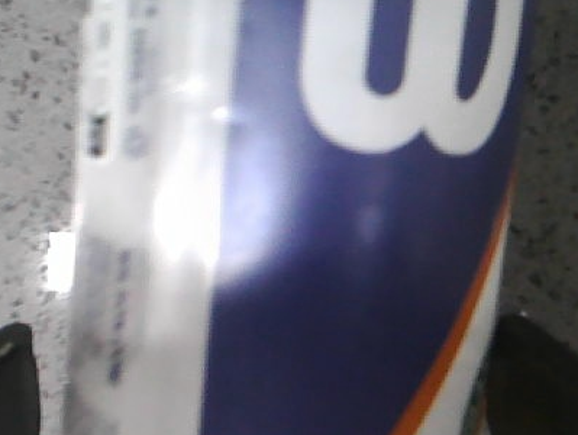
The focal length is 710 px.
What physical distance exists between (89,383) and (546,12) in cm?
11.8

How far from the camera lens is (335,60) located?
83 millimetres

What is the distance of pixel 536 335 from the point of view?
0.10 m

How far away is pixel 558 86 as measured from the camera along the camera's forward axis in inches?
6.05

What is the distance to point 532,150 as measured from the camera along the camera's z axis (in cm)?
15.7

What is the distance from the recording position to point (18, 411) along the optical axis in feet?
0.33

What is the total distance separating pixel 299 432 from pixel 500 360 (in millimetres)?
36

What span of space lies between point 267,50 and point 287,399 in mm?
43

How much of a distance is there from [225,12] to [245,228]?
0.085 feet

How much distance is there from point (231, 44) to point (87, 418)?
5.5cm

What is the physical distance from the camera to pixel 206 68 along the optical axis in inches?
3.31

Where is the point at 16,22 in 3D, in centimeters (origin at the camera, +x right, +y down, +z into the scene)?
(-6.6, -4.8, 17.0)

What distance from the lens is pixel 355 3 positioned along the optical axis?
0.269 ft

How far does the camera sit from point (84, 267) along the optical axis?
9.7 cm

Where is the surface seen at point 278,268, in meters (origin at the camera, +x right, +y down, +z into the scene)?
(-0.001, 0.006, 0.088)

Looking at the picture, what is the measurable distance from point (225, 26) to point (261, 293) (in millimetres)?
33

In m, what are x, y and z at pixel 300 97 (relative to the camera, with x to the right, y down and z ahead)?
(0.001, -0.014, 0.084)

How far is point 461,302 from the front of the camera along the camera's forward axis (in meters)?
0.10
